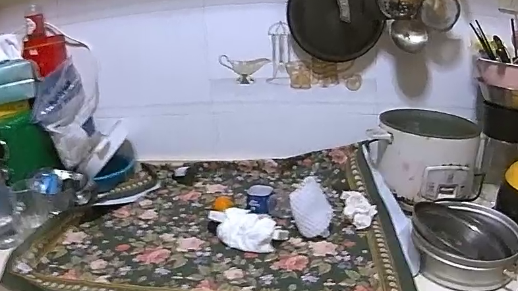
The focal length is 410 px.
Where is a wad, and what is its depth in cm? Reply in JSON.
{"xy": [249, 232], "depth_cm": 73.8}
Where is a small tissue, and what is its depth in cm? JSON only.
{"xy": [357, 209], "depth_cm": 80.5}
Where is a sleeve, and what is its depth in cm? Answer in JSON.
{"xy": [311, 207], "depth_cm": 74.6}
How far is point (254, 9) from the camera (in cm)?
92.7
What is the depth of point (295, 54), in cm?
95.8
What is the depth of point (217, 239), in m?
0.787
